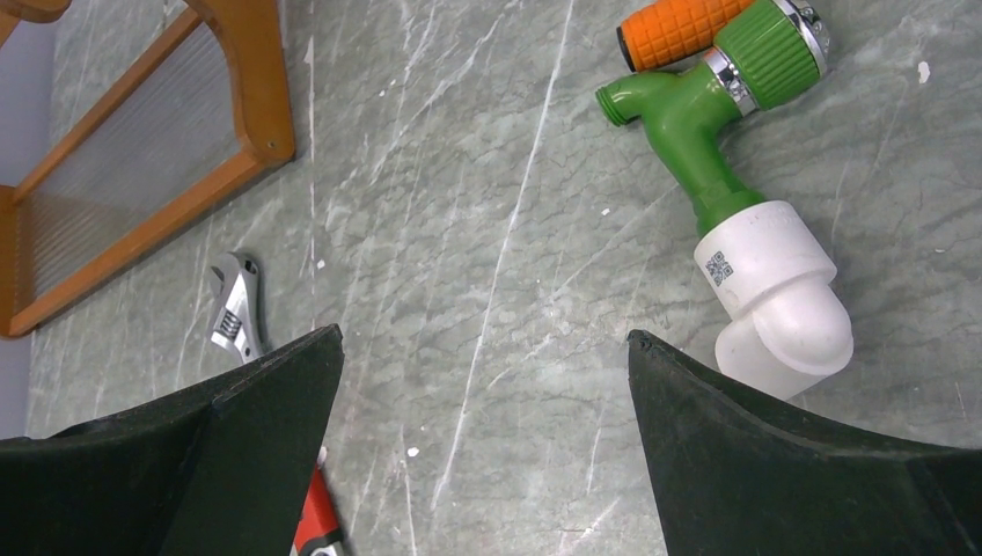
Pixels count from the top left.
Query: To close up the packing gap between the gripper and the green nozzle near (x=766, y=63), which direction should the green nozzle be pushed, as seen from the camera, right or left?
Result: left
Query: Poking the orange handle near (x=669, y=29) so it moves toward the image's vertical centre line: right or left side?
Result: right
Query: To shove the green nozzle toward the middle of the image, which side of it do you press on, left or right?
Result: right
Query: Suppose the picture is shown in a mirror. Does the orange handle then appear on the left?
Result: yes
